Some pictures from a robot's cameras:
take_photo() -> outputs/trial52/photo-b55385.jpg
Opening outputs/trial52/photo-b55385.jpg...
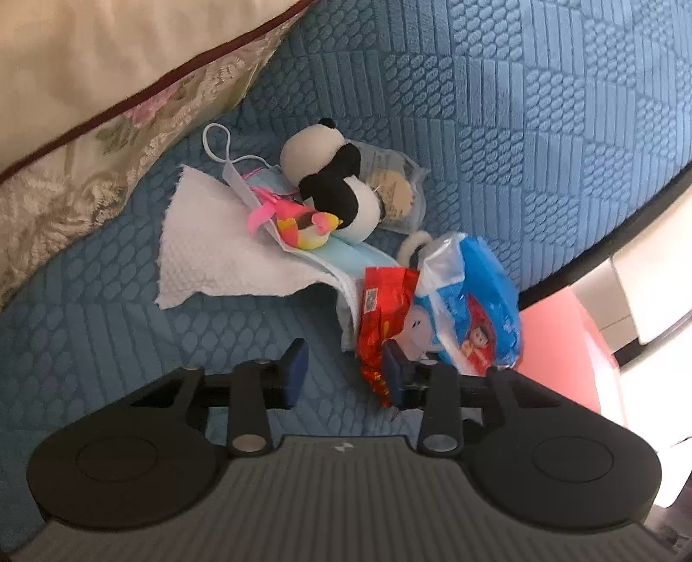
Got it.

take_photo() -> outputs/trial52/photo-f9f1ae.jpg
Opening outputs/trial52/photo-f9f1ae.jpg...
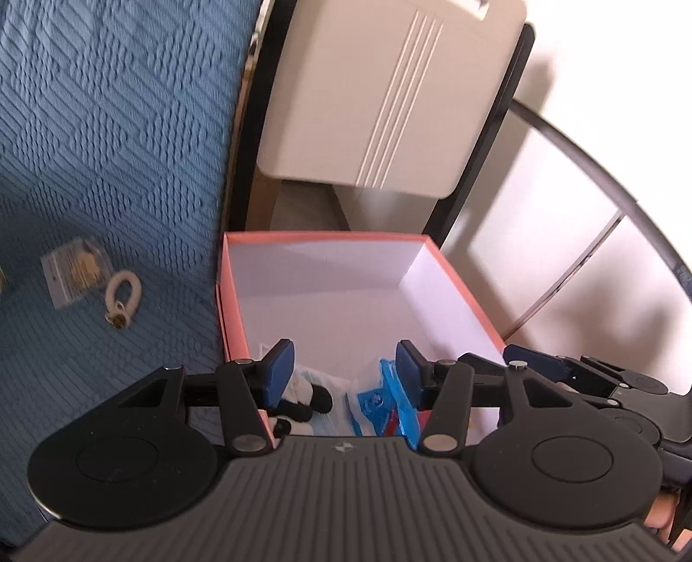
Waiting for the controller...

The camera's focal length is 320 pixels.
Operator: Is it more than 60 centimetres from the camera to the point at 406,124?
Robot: No
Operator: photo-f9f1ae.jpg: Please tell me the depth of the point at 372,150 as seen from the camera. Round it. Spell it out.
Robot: Thirty-seven centimetres
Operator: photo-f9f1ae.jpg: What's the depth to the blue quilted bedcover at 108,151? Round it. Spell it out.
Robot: Twenty-six centimetres
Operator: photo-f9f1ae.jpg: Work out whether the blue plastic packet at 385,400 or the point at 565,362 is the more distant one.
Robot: The blue plastic packet at 385,400
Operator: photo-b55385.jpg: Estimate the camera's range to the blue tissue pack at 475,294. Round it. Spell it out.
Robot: Twenty-six centimetres
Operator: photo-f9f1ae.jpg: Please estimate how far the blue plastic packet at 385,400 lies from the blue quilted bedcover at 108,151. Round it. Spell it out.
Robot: Forty centimetres
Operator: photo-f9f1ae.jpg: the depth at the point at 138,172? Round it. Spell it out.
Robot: Twenty-eight centimetres
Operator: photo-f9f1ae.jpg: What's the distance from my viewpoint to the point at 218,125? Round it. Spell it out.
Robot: Twenty-eight centimetres
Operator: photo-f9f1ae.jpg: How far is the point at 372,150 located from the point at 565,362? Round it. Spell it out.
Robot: Thirty-one centimetres
